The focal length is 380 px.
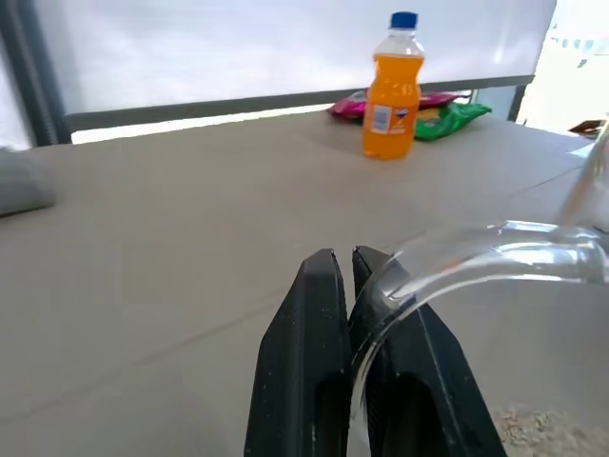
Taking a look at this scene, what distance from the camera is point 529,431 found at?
149 mm

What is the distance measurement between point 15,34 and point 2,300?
0.487 metres

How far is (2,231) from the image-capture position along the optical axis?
0.949ft

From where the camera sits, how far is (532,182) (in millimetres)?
418

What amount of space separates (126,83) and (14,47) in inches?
5.82

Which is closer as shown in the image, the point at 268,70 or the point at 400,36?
the point at 400,36

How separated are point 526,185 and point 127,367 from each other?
0.422 metres

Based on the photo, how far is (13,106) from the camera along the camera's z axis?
0.559 meters

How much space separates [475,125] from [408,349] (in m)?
0.673

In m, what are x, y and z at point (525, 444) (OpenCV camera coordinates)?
(0.087, 0.084, 0.145)

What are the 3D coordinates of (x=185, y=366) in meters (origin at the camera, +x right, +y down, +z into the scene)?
(-0.058, 0.067, 0.182)

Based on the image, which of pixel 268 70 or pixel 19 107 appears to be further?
pixel 268 70

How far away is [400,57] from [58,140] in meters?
0.530

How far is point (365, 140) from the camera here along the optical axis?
476 millimetres

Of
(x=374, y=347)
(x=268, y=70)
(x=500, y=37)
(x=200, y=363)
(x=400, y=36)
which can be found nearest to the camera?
(x=374, y=347)

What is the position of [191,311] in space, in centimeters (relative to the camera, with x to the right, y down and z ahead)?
(-6.5, 4.7, 21.7)

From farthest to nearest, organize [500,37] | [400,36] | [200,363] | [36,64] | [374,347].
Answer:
[500,37] > [36,64] > [400,36] > [200,363] > [374,347]

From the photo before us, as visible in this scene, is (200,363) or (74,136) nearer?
(200,363)

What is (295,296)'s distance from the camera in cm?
7.3

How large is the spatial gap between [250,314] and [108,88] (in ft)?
1.839

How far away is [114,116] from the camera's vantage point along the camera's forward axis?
616mm

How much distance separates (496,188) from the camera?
398 mm

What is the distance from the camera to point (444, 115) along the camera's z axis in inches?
22.30
